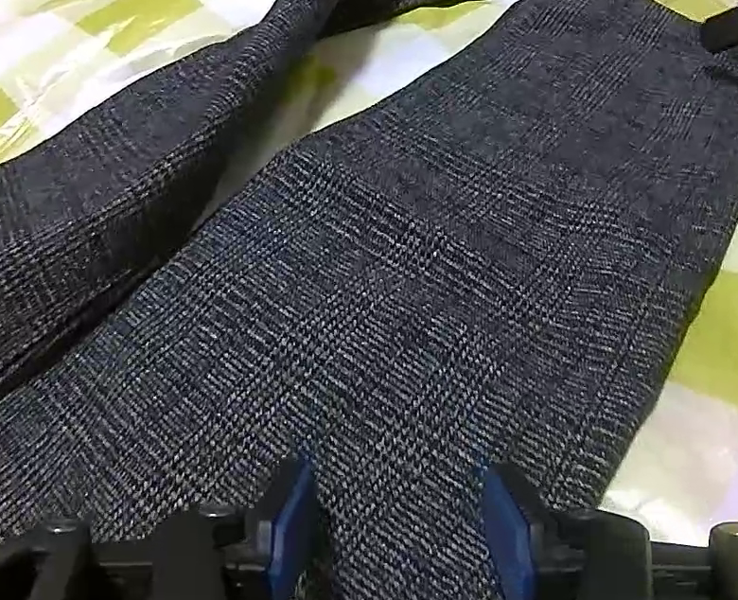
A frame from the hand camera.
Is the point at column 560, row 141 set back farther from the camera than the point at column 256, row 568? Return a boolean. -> true
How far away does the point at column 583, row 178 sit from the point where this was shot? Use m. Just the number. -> 0.248
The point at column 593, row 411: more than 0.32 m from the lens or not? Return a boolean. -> false
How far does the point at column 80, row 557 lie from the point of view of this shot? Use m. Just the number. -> 0.087
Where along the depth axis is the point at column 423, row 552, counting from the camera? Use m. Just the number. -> 0.159
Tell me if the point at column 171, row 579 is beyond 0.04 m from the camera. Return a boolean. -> true
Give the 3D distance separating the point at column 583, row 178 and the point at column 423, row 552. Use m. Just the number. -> 0.152
